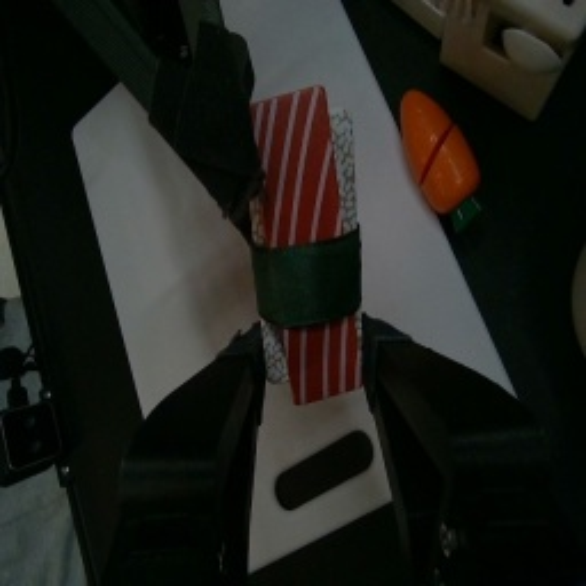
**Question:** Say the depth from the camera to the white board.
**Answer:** 0.34 m

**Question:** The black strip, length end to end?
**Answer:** 0.09 m

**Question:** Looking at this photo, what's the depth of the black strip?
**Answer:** 0.29 m

